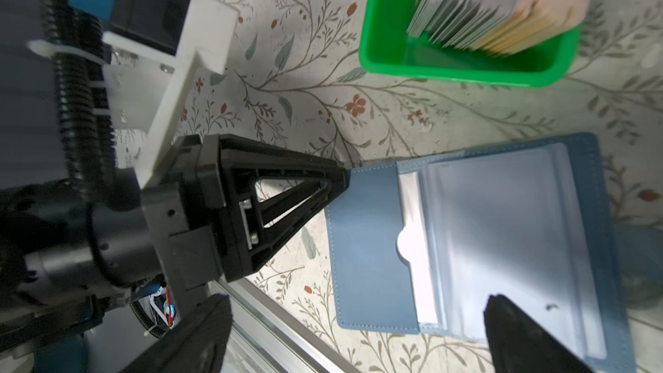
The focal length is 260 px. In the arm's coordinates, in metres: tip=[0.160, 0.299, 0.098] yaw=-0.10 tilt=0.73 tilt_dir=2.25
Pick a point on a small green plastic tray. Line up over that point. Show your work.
Small green plastic tray: pixel (394, 53)
Spot straight below the gripper: (428, 246)
Error right in the picture ≈ -0.014 m
Error up in the picture ≈ 0.113 m
Picture right, in the arm's axes = (cos(yaw), sin(yaw)) = (cos(-0.10), sin(-0.10)) = (0.995, -0.100)
Picture up, in the arm's axes = (-sin(yaw), cos(yaw)) = (0.100, 0.995)
Move = error right × picture right + error up × picture up = -0.014 × (0.995, -0.100) + 0.113 × (0.100, 0.995) = (-0.003, 0.114) m
New position = tip + move = (0.160, 0.299) + (-0.003, 0.114) = (0.157, 0.413) m
Distance to move = √((-0.003)² + 0.114²) = 0.114 m
Lined up already (within 0.02 m)? 0.114 ≥ 0.02, so no
